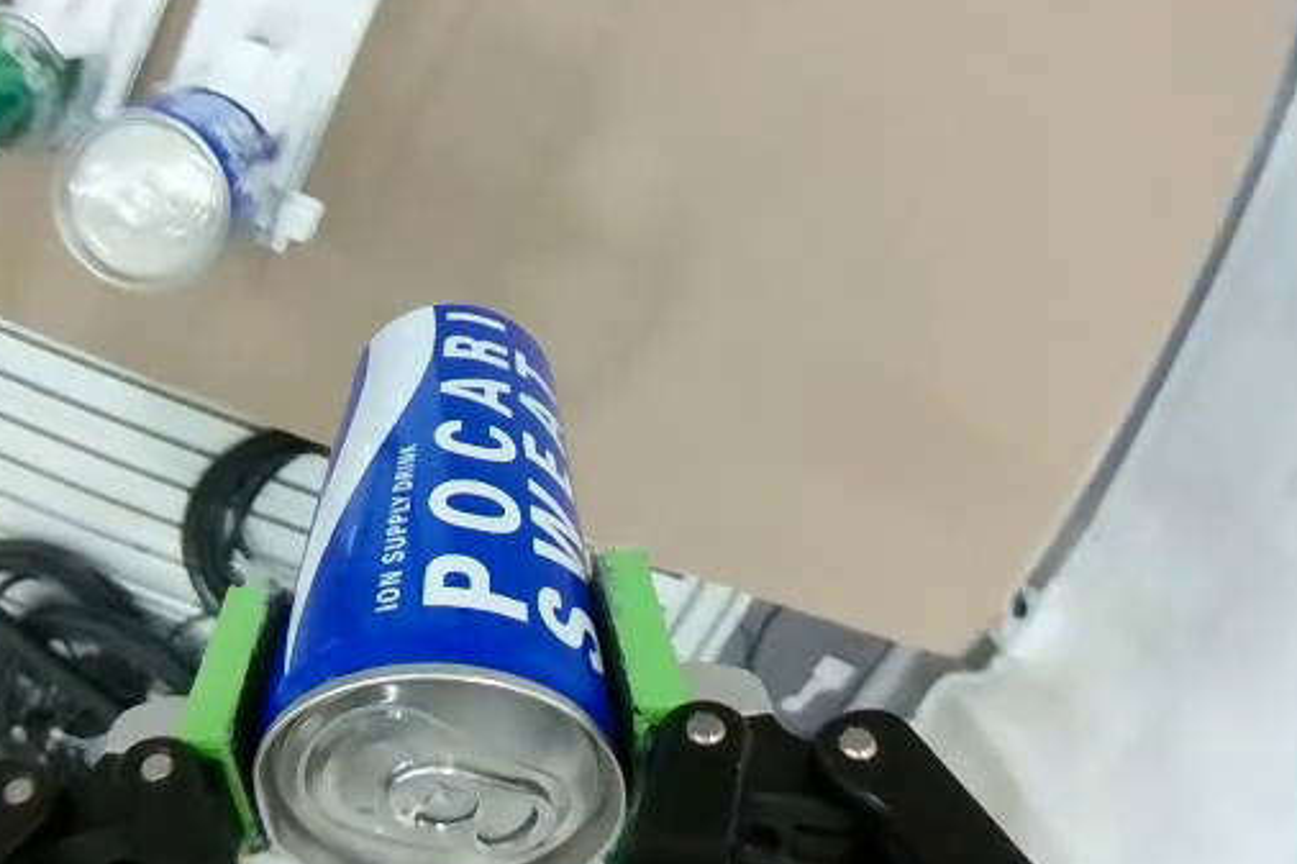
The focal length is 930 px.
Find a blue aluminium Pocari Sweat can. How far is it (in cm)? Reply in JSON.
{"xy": [439, 770], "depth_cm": 10.8}
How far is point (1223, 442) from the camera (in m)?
1.288
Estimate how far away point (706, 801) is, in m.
0.087
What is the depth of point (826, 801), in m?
0.091
